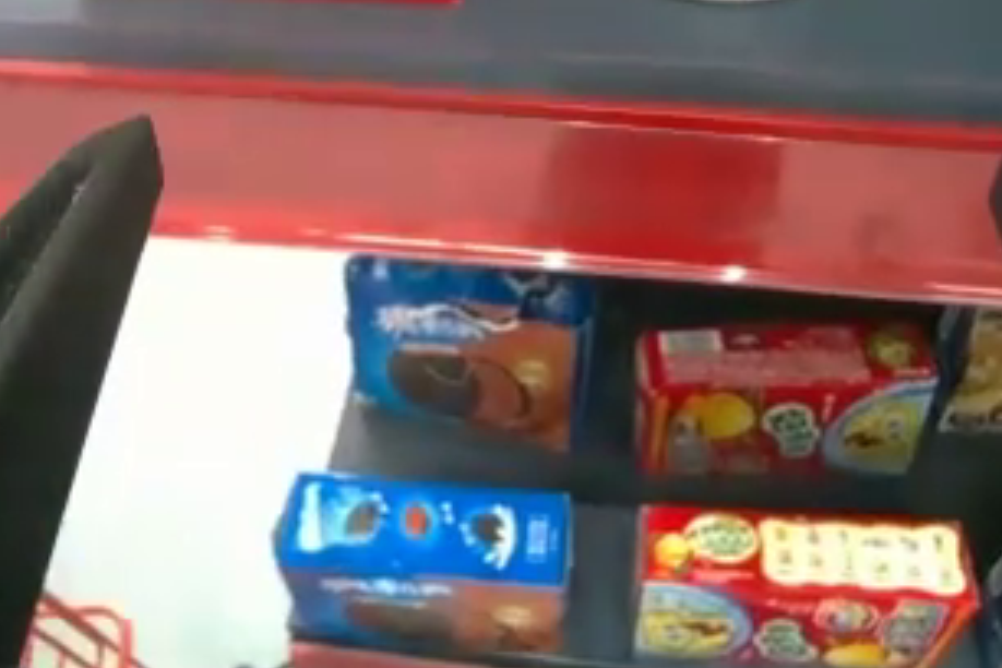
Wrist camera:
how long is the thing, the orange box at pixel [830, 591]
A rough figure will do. approximately 143 millimetres
